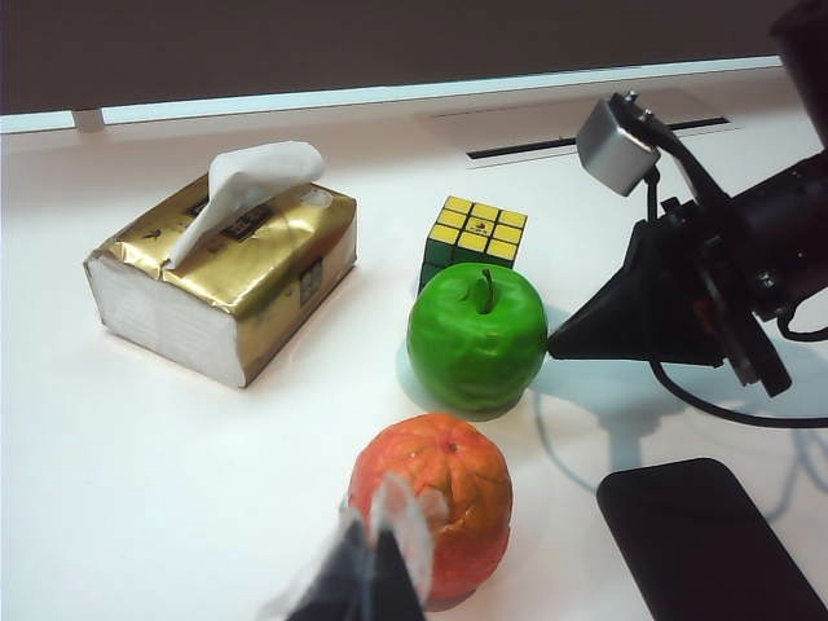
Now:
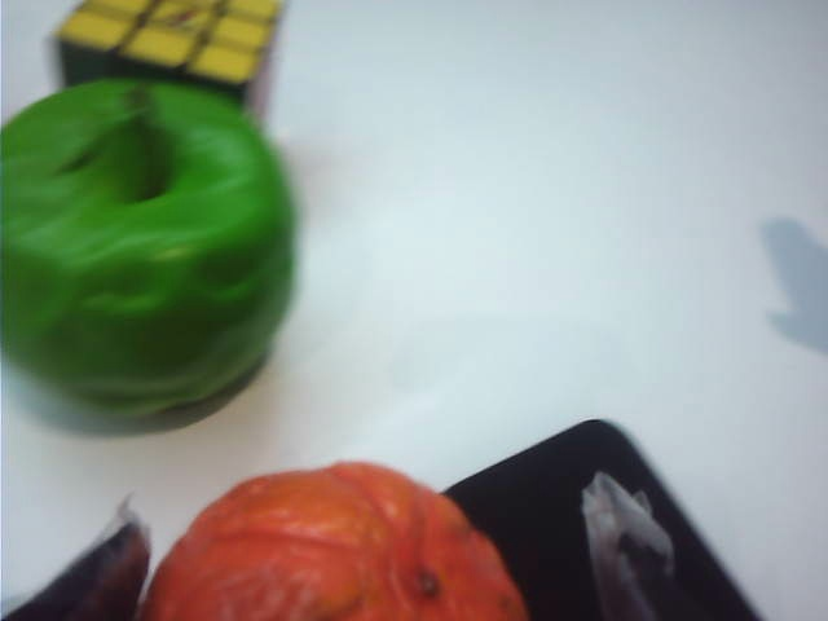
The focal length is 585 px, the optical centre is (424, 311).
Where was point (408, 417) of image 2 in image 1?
[597, 434]
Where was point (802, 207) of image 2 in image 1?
out of view
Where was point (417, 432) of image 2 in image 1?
[602, 443]
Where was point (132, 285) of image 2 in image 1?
[489, 345]
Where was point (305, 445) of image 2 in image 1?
[542, 441]
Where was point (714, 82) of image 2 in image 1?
out of view
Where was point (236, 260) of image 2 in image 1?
[526, 338]
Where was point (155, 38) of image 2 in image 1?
[471, 237]
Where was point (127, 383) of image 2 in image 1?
[476, 390]
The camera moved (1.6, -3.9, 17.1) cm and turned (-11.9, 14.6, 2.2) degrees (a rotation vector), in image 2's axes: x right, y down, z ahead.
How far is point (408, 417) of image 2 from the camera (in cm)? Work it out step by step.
Same point in image 1: (597, 434)
Lens distortion: small
Without the rotation = (597, 434) rotated by (11.9, -14.6, -2.2) degrees = (443, 304)
Shift in y = 304 - 417 = -113 px
Pixels from centre = 304 - 311 = -7 px
Depth = (focal length * move down - pixels from centre * move ahead) / shift = (585 * (-3.9) - (-7) * 17.1) / (-113) = (-2281.5 - (-119.7)) / (-113) = -2161.8 / (-113) = 19.1 cm
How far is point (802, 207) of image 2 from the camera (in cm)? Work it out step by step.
Same point in image 1: out of view, so can't triangulate
Depth ≈ 34.3 cm
